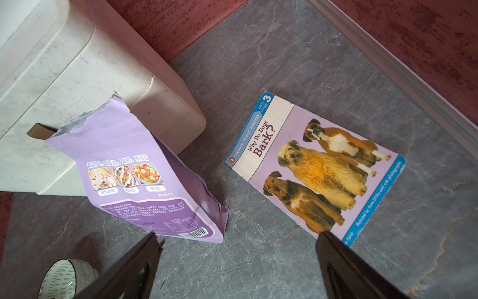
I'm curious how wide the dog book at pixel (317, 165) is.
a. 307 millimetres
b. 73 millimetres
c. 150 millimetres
c.
